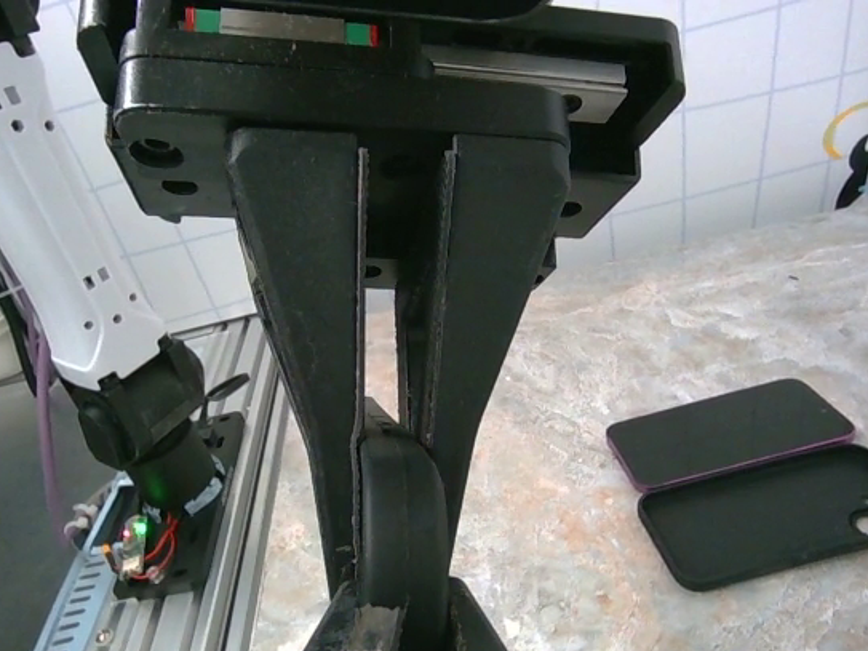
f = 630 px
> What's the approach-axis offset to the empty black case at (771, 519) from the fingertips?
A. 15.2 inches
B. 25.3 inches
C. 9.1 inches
C.
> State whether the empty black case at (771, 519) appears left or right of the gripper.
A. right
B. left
A.
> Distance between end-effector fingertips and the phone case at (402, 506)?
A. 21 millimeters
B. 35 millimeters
A.
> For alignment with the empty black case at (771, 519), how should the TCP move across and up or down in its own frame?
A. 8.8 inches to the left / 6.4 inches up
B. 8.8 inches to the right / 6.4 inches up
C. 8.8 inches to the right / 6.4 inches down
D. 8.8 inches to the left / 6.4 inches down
C.
